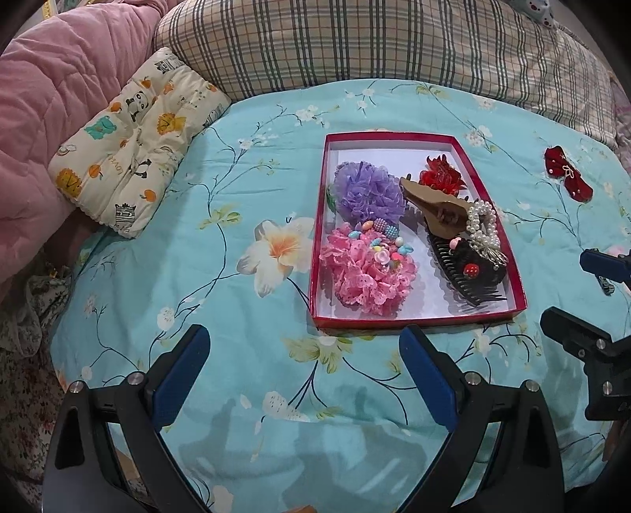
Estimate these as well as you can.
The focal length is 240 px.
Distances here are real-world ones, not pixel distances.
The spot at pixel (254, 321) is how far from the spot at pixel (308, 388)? 0.085 m
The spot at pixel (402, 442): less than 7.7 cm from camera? no
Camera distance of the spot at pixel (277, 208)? 0.318 m
